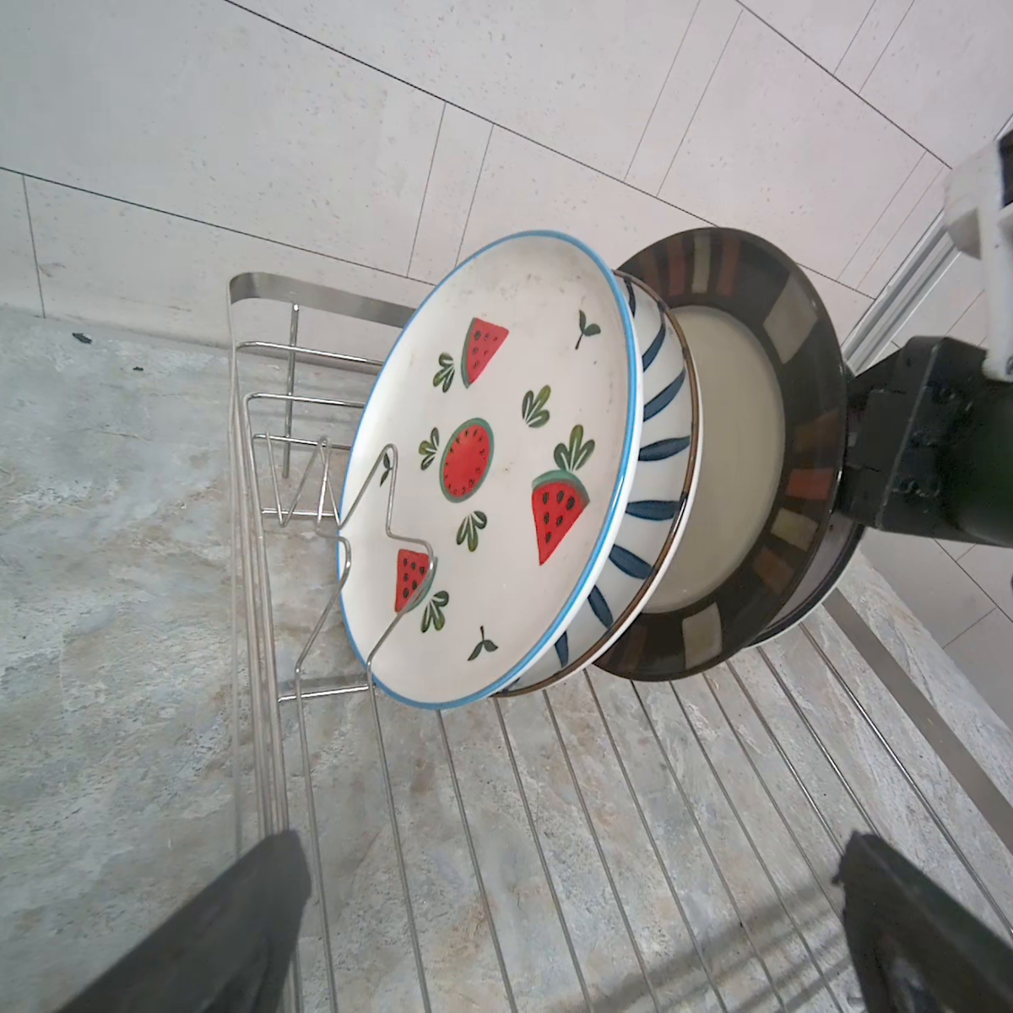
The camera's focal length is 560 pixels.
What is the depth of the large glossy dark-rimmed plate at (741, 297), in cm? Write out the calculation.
Actual size ~ 19.4 cm
Edge pixels: (713, 665), (741, 232)
Apparent size = sqrt((741 - 713)**2 + (665 - 232)**2) = 434 px
Depth = focal length * actual size / apparent size = 560 * 19.4 / 434 = 25.0 cm
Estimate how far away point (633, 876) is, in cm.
28.7
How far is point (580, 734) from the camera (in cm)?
33.1
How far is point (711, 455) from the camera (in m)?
0.285
